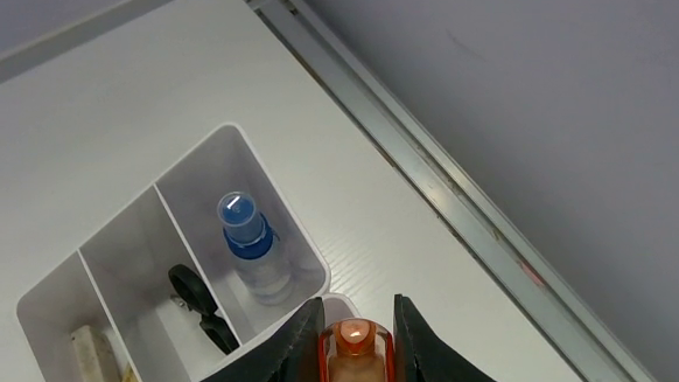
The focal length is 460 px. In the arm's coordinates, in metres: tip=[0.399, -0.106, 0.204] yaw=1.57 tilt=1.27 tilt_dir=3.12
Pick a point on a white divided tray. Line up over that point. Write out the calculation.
White divided tray: at (112, 287)
Where the gripper would land: (350, 379)
Gap right in the image ≈ -0.127 m
Gap up in the image ≈ 0.035 m
Image right, in the arm's axes = (cos(yaw), sin(yaw)) = (cos(1.57), sin(1.57)) = (0.001, 1.000)
Image up, in the arm's axes = (-sin(yaw), cos(yaw)) = (-1.000, 0.001)
Move = gap right * image right + gap up * image up = -0.127 * (0.001, 1.000) + 0.035 * (-1.000, 0.001) = (-0.035, -0.127) m
Target = tip + move = (0.399, -0.106) + (-0.035, -0.127) = (0.364, -0.233) m
Length of the move = sqrt((-0.035)^2 + (-0.127)^2) = 0.132 m
Already lined up (within 0.02 m)? 0.132 >= 0.02, so no
